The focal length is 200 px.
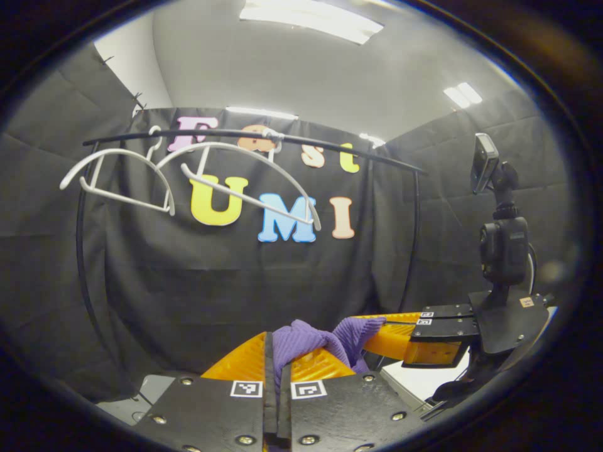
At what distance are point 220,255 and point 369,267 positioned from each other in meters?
0.98

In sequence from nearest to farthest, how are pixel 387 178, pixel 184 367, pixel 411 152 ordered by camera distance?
pixel 184 367, pixel 411 152, pixel 387 178

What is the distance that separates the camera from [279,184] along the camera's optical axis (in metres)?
1.20

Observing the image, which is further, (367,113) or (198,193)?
(367,113)

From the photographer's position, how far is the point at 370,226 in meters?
1.37

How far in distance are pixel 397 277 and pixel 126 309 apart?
1.57 metres

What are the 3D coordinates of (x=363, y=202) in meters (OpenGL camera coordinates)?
(0.459, 0.193, -1.409)

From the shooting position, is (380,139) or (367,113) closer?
(367,113)

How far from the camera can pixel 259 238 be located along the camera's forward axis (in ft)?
3.57

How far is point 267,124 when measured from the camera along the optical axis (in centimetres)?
121.1

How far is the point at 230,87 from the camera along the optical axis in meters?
1.84

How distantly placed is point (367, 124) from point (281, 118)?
2.16m

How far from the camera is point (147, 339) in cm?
68.1

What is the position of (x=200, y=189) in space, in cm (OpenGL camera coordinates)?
(-54.9, 23.4, -98.2)

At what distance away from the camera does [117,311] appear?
24.69 inches

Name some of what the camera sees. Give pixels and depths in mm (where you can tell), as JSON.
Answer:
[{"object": "purple ribbed garment", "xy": [309, 339]}, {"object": "black rail", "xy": [246, 134], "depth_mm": 372}]

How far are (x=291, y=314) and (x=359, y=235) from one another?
741mm

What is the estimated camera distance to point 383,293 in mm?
1175
